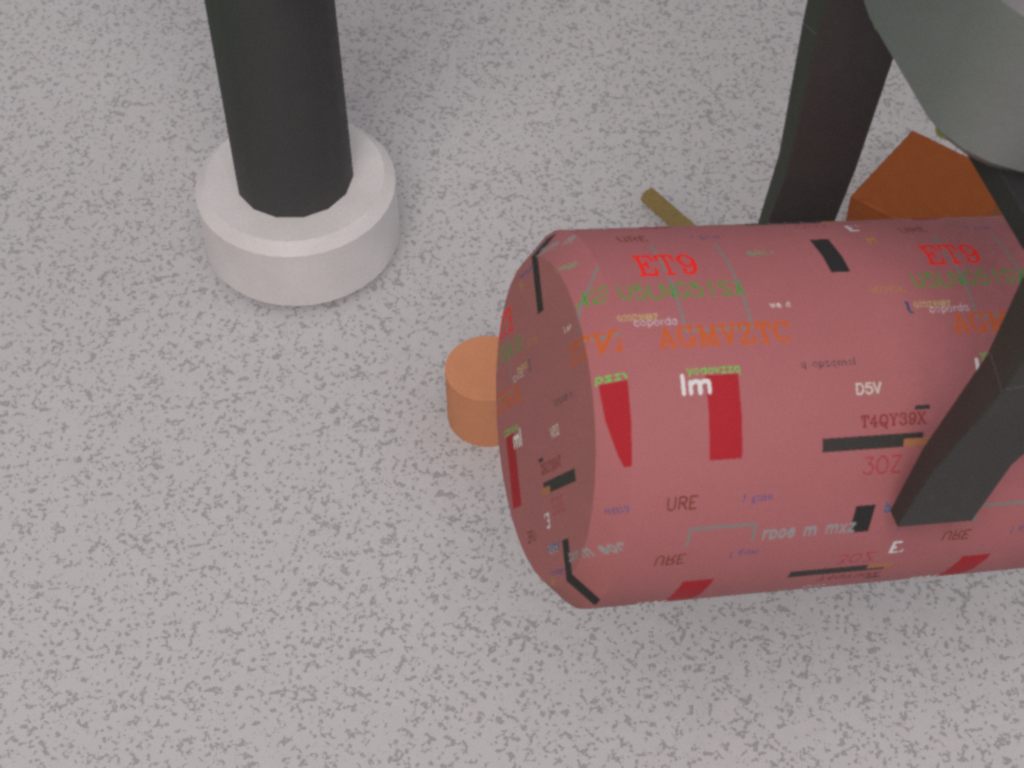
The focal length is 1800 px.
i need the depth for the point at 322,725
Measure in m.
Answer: 0.570
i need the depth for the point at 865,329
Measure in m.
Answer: 0.398
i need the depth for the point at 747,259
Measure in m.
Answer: 0.404
